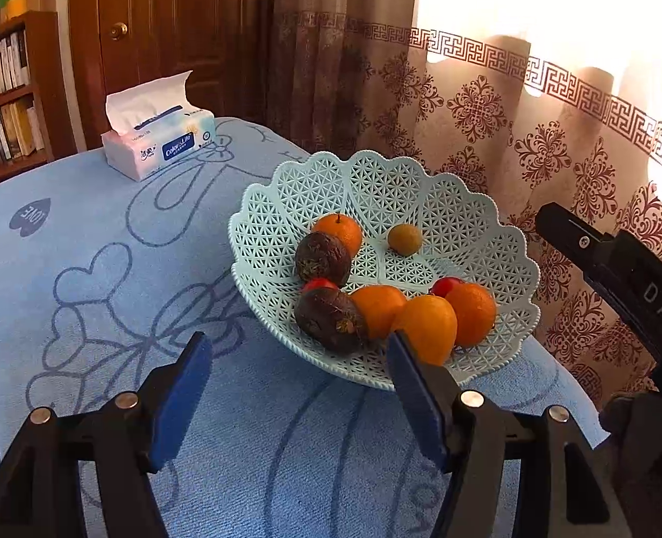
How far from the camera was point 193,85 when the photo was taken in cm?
101.2

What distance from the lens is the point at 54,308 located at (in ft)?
0.578

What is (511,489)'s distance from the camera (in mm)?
134

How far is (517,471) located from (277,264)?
216 mm

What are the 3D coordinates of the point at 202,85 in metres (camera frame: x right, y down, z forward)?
(-0.489, -0.717, 1.026)

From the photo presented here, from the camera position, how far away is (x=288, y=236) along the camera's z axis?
0.802 ft

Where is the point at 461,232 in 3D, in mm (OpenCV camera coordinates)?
(115, -30, 263)

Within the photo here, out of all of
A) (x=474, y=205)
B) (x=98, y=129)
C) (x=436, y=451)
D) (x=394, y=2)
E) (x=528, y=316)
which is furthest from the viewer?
(x=98, y=129)

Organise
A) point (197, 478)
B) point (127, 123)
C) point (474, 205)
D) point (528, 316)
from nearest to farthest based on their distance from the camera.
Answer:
point (197, 478) → point (528, 316) → point (474, 205) → point (127, 123)

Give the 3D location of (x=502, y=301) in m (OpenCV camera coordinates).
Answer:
(0.124, 0.025, 0.206)

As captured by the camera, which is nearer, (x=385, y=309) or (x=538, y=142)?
(x=385, y=309)

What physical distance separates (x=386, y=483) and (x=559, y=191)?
1.801ft

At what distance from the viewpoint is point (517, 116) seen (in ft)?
1.295

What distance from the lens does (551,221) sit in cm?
12.8

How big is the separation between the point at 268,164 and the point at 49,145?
3.267 feet

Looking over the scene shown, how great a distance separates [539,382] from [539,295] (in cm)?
36.1

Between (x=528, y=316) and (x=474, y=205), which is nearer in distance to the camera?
(x=528, y=316)

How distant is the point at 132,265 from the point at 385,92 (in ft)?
2.717

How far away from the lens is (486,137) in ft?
1.908

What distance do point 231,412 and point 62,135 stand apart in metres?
1.258

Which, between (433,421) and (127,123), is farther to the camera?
(127,123)

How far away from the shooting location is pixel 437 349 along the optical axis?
15.6cm

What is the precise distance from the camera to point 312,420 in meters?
0.165
